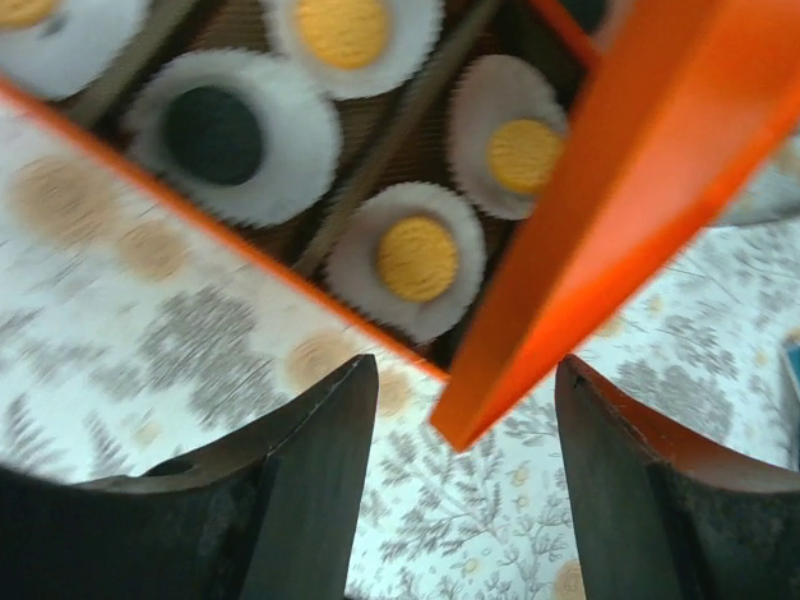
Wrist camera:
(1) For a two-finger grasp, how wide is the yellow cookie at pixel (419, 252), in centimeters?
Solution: About 4.7 cm.
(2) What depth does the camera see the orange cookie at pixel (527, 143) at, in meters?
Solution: About 0.332 m.
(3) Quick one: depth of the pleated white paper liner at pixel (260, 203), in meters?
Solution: About 0.276 m.
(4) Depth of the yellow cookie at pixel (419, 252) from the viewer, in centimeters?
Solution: About 31.4 cm.
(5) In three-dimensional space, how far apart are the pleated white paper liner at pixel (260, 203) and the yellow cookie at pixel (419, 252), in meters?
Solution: About 0.088 m.
